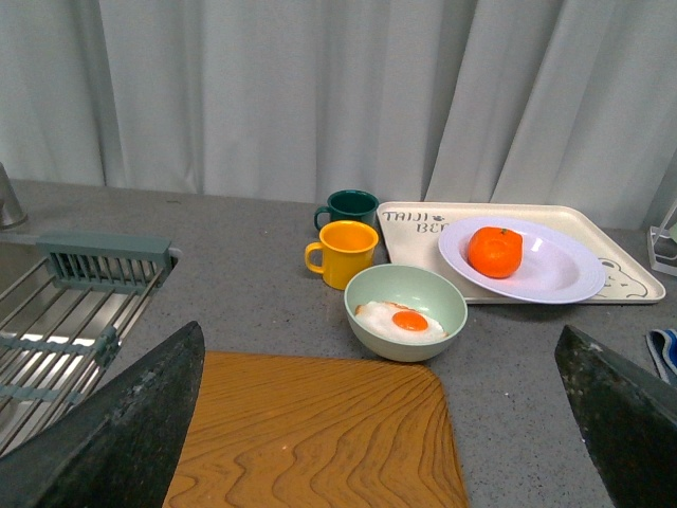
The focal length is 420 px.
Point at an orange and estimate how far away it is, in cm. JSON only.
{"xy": [496, 253], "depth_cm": 56.6}
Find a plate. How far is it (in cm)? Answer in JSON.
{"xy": [561, 275], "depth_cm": 60.6}
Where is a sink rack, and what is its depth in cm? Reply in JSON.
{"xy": [63, 307], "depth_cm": 60.6}
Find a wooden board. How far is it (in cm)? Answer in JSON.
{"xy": [318, 434], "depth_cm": 37.1}
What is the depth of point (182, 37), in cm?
64.3
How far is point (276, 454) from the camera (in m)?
0.354
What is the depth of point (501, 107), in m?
0.669
